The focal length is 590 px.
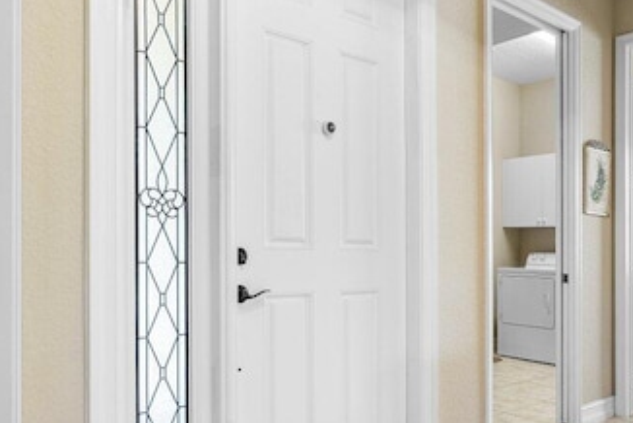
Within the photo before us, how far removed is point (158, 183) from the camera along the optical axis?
196cm

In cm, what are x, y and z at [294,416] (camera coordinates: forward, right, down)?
(222, -8, 78)

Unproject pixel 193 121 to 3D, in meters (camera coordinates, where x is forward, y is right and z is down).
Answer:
(2.02, -0.39, -0.29)

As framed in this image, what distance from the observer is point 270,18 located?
2247 millimetres

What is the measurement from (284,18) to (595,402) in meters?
2.78

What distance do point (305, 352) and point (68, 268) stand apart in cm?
92

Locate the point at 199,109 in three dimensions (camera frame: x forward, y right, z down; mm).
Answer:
(2032, -378, -331)

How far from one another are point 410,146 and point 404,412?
1.18 m

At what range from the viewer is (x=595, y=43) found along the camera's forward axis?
3.46 meters

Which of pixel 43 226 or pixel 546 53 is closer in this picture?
pixel 43 226

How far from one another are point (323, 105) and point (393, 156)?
408mm

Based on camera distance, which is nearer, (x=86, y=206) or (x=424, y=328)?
(x=86, y=206)

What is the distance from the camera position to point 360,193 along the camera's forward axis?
2.46 m

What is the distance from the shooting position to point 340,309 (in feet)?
7.78

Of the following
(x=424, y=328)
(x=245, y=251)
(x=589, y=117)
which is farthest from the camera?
(x=589, y=117)

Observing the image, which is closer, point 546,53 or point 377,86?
point 377,86

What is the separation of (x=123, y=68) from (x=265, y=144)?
548 mm

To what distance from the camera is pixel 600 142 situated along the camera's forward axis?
11.3ft

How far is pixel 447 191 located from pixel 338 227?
0.61 meters

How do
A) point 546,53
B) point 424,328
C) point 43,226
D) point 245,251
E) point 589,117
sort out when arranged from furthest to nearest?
1. point 546,53
2. point 589,117
3. point 424,328
4. point 245,251
5. point 43,226

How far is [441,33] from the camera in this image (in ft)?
8.76

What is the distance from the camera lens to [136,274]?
1897mm

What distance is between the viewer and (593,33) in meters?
3.45
